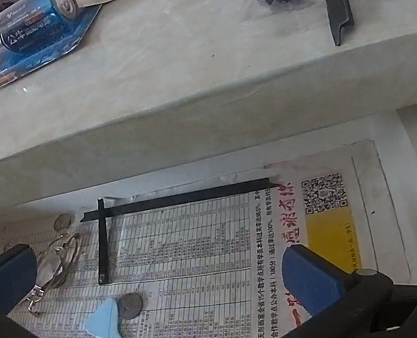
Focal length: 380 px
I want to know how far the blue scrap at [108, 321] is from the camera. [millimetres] approx. 259 millimetres
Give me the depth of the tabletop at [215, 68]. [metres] approx. 0.145 metres
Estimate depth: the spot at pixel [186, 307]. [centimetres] approx. 24.3 centimetres
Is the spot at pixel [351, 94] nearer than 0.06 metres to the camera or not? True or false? false
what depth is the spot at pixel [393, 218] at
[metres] approx. 0.224 metres
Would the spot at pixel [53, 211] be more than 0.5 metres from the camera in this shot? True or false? false
